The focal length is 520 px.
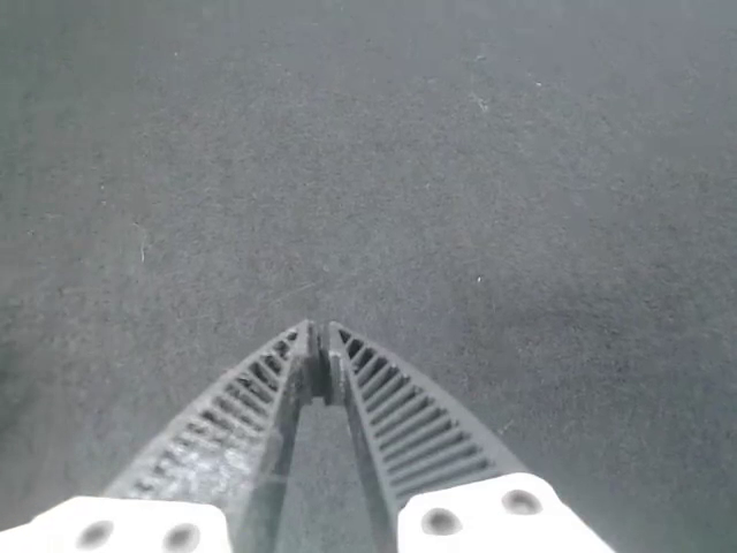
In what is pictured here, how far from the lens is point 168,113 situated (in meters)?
0.25

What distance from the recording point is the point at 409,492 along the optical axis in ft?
0.28

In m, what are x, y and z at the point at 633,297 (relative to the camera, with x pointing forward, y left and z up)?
(0.193, -0.100, -0.011)

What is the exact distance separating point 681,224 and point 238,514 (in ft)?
0.64

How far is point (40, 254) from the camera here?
0.23 metres

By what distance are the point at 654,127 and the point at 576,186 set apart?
0.145ft

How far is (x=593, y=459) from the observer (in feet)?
0.57

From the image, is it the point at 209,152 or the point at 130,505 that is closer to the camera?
the point at 130,505

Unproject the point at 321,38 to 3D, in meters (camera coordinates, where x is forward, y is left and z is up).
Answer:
(0.259, 0.020, 0.113)

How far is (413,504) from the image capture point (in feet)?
0.25

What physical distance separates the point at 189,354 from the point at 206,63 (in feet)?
0.48

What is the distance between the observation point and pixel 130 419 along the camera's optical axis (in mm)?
196

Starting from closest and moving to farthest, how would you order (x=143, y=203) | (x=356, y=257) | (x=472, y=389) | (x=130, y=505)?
(x=130, y=505) < (x=472, y=389) < (x=356, y=257) < (x=143, y=203)

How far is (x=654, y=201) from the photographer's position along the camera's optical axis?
207 millimetres

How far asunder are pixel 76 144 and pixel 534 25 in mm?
224

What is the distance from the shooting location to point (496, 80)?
23.8cm

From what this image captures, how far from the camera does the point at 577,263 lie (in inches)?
7.89

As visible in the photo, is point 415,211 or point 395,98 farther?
point 395,98

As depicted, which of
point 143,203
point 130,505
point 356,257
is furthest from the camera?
point 143,203

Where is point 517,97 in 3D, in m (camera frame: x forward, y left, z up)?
(0.233, -0.069, 0.076)

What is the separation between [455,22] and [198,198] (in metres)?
0.15

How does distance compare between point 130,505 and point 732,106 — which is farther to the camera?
point 732,106

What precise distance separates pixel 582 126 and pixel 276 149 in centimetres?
13.3
